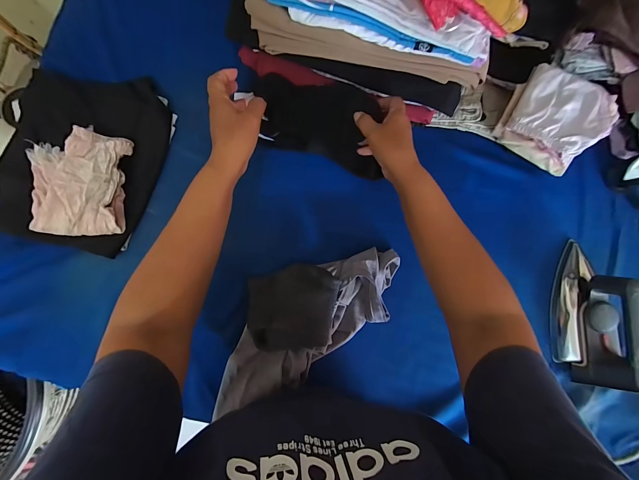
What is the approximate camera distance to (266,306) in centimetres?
41.5

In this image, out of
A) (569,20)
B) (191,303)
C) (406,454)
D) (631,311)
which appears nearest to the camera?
(406,454)

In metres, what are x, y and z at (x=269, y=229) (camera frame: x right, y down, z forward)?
(-0.085, -0.017, 0.464)

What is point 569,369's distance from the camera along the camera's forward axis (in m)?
0.47

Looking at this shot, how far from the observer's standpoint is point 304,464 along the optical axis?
0.21 meters

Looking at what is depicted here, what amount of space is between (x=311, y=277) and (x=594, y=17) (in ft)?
1.79

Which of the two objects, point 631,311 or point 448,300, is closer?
point 448,300

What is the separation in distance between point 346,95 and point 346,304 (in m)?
0.34

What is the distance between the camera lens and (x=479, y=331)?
0.30 m

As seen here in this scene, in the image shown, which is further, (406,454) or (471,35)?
(471,35)

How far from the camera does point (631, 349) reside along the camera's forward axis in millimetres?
397

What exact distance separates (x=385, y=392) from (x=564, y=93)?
20.96 inches

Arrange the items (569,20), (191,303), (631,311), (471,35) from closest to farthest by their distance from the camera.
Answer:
(191,303) → (471,35) → (631,311) → (569,20)

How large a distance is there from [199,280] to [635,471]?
751mm

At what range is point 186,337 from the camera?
0.986 ft

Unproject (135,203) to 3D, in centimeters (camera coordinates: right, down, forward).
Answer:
(-30.2, -6.0, 45.1)

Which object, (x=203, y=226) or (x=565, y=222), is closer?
(x=203, y=226)

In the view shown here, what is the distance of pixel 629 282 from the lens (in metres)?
0.39

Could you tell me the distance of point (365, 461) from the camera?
0.694 ft

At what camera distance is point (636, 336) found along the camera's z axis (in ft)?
1.28

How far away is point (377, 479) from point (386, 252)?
0.997 feet

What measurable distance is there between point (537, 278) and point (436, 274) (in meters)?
0.27

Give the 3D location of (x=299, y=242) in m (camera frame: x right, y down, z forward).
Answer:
(-0.034, 0.004, 0.467)
